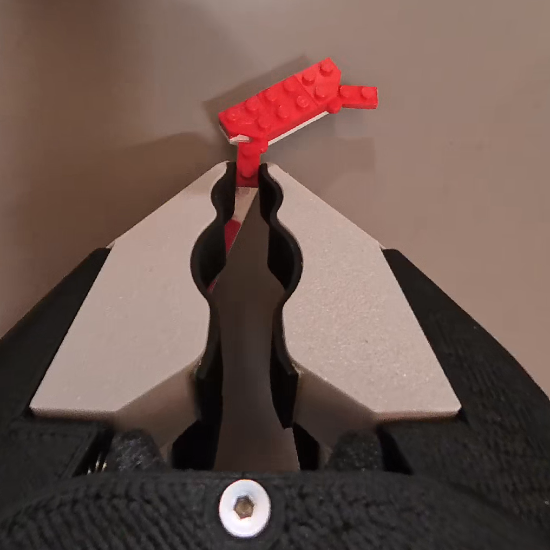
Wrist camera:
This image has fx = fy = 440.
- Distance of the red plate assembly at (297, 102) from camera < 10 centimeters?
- no
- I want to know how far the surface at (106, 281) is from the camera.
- 8.7 centimeters
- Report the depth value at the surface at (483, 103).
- 17.2 centimeters
